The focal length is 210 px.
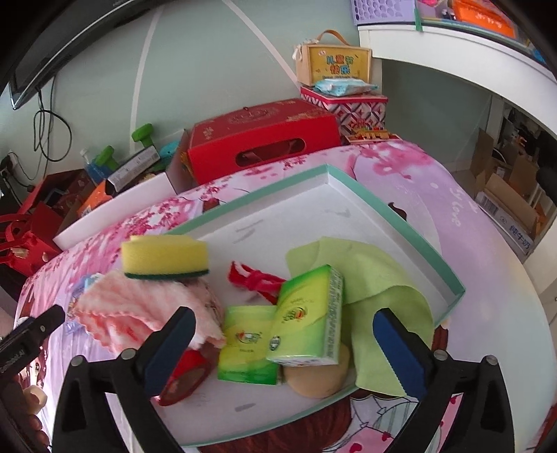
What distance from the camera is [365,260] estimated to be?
0.132 m

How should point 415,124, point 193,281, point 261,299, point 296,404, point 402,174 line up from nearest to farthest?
point 296,404 < point 193,281 < point 261,299 < point 402,174 < point 415,124

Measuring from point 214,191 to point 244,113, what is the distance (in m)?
0.313

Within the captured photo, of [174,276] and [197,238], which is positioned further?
[197,238]

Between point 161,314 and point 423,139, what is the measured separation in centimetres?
117.5

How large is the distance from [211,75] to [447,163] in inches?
51.76

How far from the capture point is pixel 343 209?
251 mm

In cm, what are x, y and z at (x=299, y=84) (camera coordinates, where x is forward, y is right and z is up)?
(53.5, 5.3, 50.7)

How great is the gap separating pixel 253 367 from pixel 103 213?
44.0 cm

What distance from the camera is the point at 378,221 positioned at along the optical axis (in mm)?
225

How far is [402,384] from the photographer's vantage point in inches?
2.54

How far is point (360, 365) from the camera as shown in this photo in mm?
113

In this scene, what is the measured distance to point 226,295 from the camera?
0.669ft

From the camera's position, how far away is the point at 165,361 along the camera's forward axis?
69 mm

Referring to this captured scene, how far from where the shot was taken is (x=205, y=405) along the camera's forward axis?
0.136m

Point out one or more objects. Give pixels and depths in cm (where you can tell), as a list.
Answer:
- light green cloth [379, 289]: 11.4 cm
- patterned box [345, 105]: 43.8 cm
- white shelf [453, 52]
- yellow-green sponge [164, 256]: 14.3 cm
- red ribbon [254, 279]: 18.2 cm
- pink cloth [139, 310]: 13.1 cm

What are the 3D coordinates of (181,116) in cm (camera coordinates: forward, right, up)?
(51.2, -30.7, 39.5)

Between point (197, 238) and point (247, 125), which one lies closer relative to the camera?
point (197, 238)
